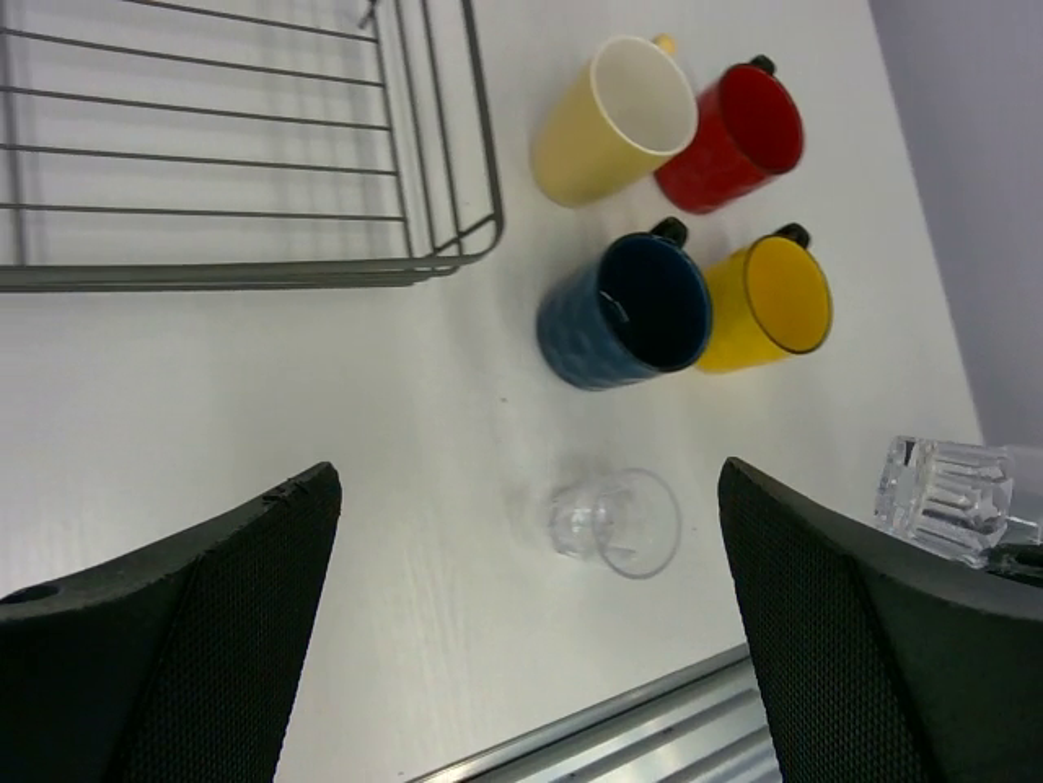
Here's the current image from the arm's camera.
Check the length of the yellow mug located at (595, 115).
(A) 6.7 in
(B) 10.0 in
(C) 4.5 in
(C) 4.5 in
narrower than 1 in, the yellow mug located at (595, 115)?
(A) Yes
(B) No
(B) No
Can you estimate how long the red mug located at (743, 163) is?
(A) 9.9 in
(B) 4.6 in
(B) 4.6 in
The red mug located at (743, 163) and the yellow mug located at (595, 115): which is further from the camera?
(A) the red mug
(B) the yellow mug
(A) the red mug
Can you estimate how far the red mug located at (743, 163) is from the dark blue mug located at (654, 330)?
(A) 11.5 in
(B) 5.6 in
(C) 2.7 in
(B) 5.6 in
